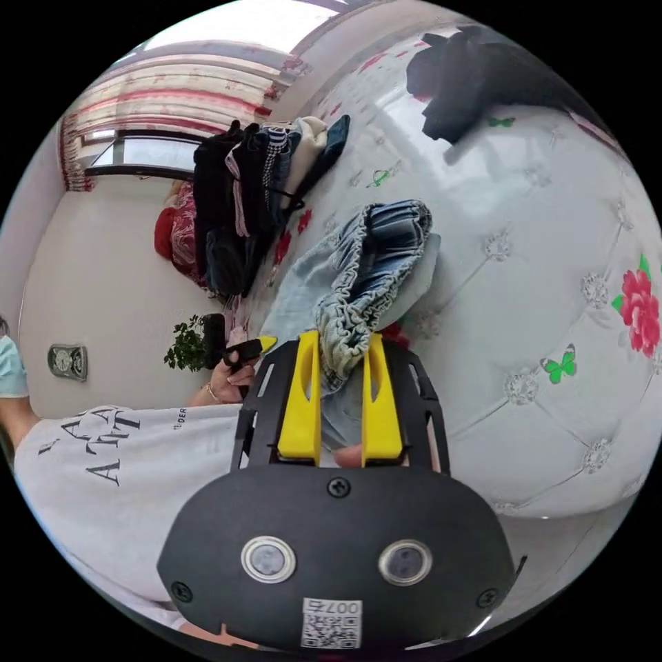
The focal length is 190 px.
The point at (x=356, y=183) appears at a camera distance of 33.9 cm.
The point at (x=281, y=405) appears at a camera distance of 7.5 cm.
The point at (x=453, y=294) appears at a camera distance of 18.5 cm.
